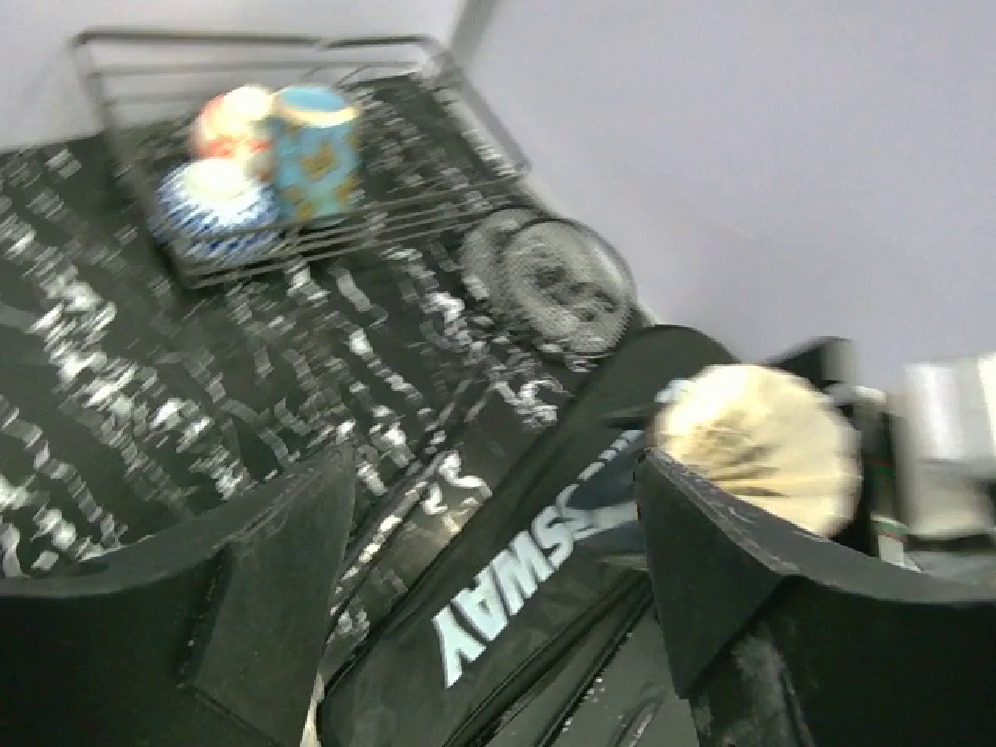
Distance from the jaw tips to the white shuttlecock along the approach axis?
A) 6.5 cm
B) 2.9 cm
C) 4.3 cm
C)
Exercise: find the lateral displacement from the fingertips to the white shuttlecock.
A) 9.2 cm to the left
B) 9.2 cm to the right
B)
